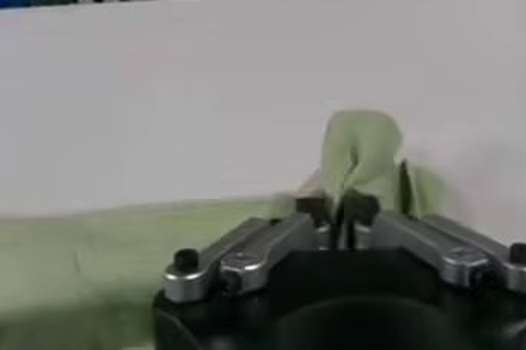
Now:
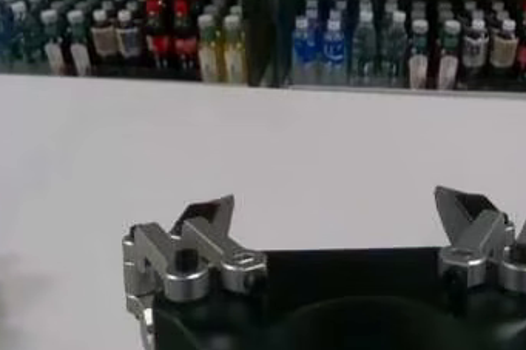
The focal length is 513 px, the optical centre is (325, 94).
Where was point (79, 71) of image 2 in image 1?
hidden
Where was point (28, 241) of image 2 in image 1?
[98, 143]
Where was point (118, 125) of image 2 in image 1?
[165, 39]
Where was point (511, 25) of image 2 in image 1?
out of view
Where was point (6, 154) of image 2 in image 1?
[64, 74]
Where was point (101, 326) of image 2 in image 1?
[179, 205]
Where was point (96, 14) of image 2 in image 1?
out of view
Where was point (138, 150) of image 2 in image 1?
[188, 58]
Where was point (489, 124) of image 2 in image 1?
out of view
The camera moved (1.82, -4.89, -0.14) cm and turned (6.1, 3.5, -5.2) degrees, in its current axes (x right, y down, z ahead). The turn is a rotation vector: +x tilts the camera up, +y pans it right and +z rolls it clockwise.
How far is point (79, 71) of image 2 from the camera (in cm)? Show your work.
Same point in image 1: hidden, so can't triangulate
Depth by eye ≈ 141.9 cm
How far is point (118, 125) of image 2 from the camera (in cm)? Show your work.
Same point in image 1: (165, 39)
Lens distortion: small
Without the rotation = (165, 39) rotated by (-6.1, -3.5, 5.2) degrees = (135, 77)
Disparity in y = 77 - 125 = -48 px
Pixels from centre = 77 - 94 = -17 px
Depth = (focal length * move down - pixels from centre * move ahead) / disparity = (513 * (-4.89) - (-17) * (-0.14)) / (-48) = (-2508.57 - 2.38) / (-48) = -2510.95 / (-48) = 52.3 cm
